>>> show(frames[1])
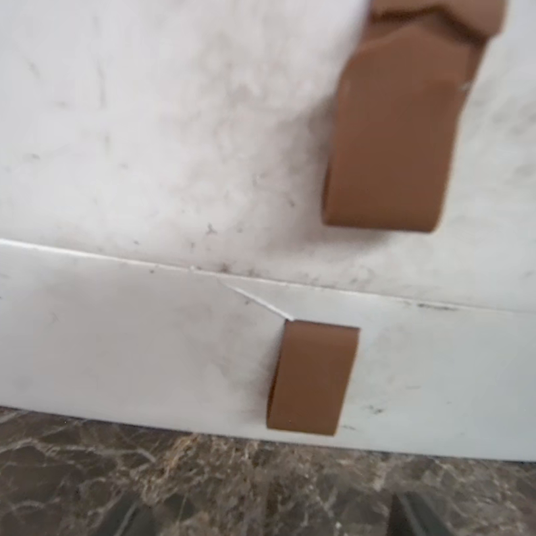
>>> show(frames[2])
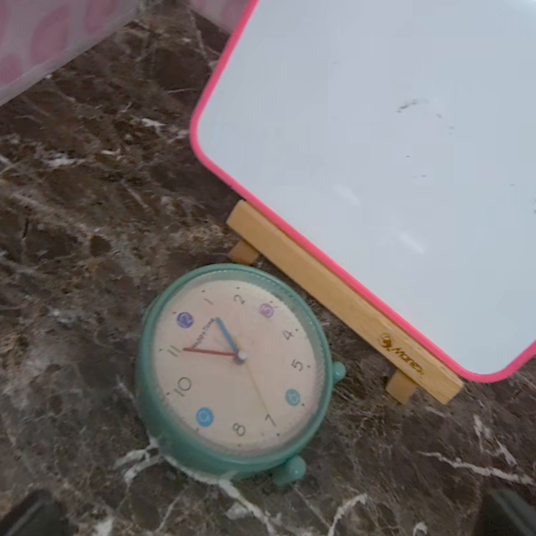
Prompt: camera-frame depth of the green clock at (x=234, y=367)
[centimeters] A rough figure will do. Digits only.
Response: 27

